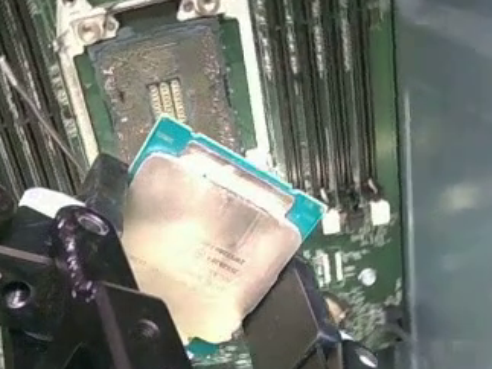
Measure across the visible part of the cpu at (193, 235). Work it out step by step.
Real span ≈ 4.1 cm
Edges: (127, 196), (273, 282)
Span in the image = √((273 − 127)² + (282 − 196)²) = 169 px
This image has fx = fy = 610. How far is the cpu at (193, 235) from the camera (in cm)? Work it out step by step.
Distance = focal length × real span / span in the image = 610 × 4.1 / 169 = 14.8 cm
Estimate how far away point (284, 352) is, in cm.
13.9
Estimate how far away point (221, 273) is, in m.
0.14
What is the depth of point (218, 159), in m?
0.14
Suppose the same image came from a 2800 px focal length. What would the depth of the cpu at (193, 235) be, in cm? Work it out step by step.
Distance = focal length × real span / span in the image = 2800 × 4.1 / 169 = 67.9 cm
